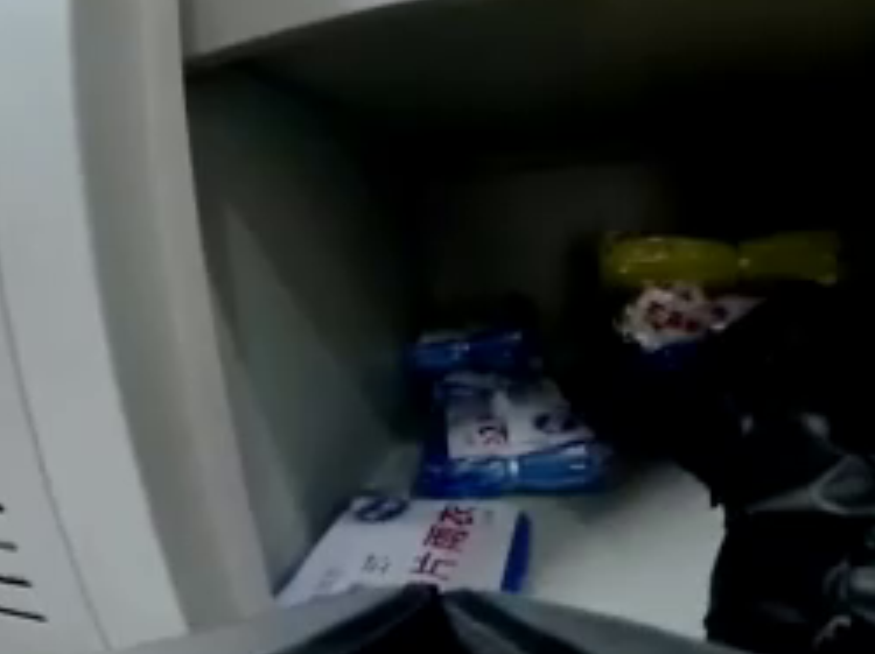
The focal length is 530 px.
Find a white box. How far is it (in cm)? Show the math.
Location: (421, 550)
Opposite edges: (313, 552), (529, 535)
Apparent size = √((529 − 313)² + (552 − 535)²) = 217 px
Physical size ≈ 8.6 cm
Depth = focal length × physical size ÷ apparent size = 530 × 8.6 ÷ 217 = 21.0 cm
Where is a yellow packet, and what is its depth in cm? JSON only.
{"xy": [715, 271], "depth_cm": 32.1}
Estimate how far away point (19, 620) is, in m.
0.116
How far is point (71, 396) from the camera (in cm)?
9.7
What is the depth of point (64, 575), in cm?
10.9
